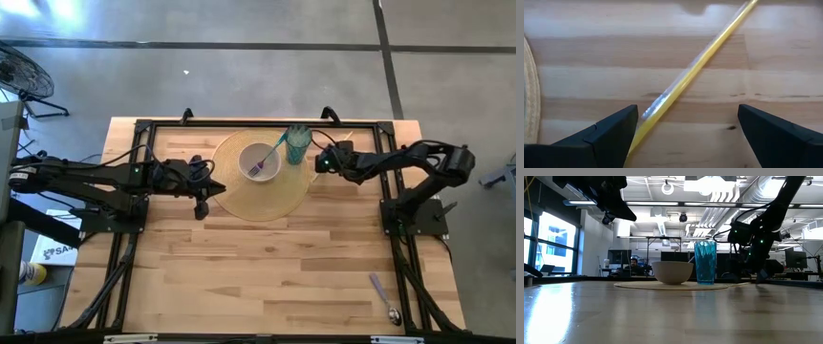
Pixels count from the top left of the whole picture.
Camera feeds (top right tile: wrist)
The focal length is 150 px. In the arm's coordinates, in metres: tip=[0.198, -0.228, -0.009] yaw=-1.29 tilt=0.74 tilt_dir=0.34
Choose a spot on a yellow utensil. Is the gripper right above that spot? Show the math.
Yellow utensil: at (694, 70)
Spot straight below the gripper: (690, 111)
Offset right in the image ≈ 0.005 m
Offset up in the image ≈ 0.034 m
Image right, in the arm's axes = (cos(yaw), sin(yaw)) = (cos(-1.29), sin(-1.29)) = (0.277, -0.961)
Image up, in the arm's axes = (-sin(yaw), cos(yaw)) = (0.961, 0.277)
Move = offset right × image right + offset up × image up = 0.005 × (0.277, -0.961) + 0.034 × (0.961, 0.277) = (0.034, 0.005) m
Target = tip + move = (0.198, -0.228) + (0.034, 0.005) = (0.232, -0.223) m
Distance to move = √(0.034² + 0.005²) = 0.034 m
Lined up (within 0.02 m)? 0.034 ≥ 0.02, so no
